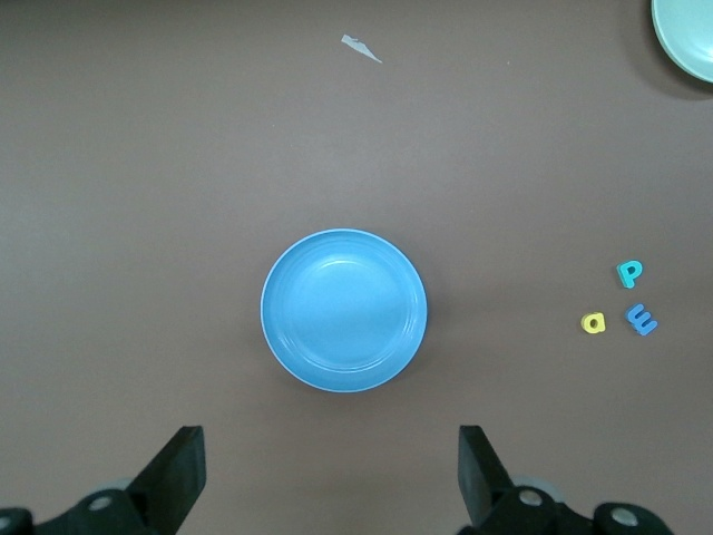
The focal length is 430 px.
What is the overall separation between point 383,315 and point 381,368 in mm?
64

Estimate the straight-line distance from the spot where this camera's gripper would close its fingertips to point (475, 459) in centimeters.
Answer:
5.9

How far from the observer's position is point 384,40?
503 millimetres

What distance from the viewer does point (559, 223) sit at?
520 mm

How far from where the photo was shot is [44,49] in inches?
20.19

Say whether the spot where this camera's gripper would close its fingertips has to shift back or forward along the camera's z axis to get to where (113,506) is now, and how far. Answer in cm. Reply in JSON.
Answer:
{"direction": "back", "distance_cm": 6.2}

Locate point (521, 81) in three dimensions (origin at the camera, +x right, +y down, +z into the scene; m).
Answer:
(0.190, -0.224, 0.504)

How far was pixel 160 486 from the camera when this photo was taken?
117 millimetres

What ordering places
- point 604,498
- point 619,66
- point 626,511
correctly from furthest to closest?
point 604,498
point 619,66
point 626,511

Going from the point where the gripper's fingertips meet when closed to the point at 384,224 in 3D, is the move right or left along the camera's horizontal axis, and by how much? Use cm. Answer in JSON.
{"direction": "right", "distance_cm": 4.1}

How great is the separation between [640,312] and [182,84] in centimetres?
62.0

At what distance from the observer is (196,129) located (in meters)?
0.518

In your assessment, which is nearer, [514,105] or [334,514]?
[514,105]

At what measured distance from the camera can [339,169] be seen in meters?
0.520

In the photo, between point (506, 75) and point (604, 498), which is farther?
point (604, 498)

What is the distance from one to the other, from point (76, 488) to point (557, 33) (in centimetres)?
83.2

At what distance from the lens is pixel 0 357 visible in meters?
0.553

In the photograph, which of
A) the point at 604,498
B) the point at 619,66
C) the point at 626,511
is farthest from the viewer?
the point at 604,498

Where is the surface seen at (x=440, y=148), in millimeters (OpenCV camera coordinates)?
(96, -147, 514)

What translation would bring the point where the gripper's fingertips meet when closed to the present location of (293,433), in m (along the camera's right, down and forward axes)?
(-0.075, 0.144, 0.390)

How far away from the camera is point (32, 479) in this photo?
1.868 ft

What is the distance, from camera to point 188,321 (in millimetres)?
543

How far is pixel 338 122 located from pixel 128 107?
0.254m

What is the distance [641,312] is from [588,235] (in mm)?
115

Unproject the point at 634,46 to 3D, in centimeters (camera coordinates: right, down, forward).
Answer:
(31.9, -26.3, 49.7)

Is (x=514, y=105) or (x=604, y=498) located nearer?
(x=514, y=105)

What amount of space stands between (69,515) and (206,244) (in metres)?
0.457
